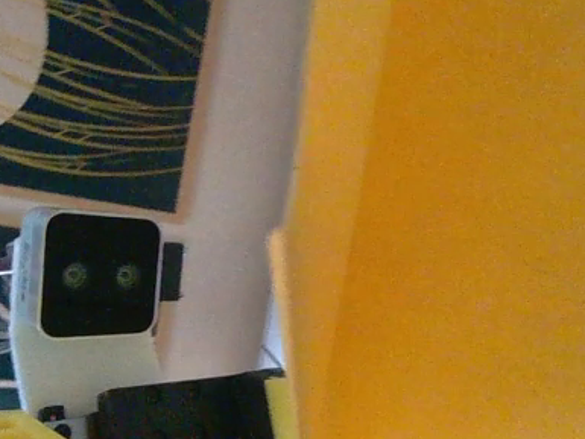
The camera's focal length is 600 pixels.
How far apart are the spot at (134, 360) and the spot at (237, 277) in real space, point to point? About 49.6 cm
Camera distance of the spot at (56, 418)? About 19.3 cm
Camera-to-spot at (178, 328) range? About 69.7 cm
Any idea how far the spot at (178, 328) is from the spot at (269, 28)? About 36.1 cm
